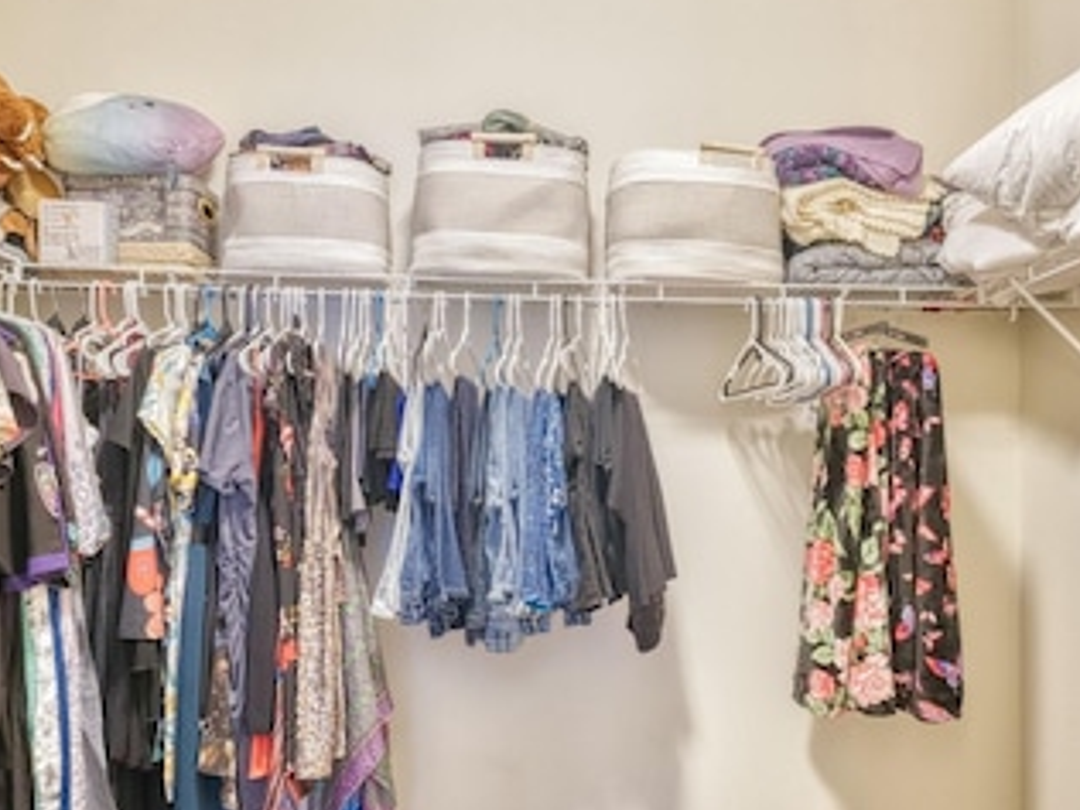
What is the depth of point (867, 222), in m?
2.217
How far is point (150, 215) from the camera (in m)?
2.096
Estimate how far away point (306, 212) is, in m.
2.049
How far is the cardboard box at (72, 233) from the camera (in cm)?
204.7
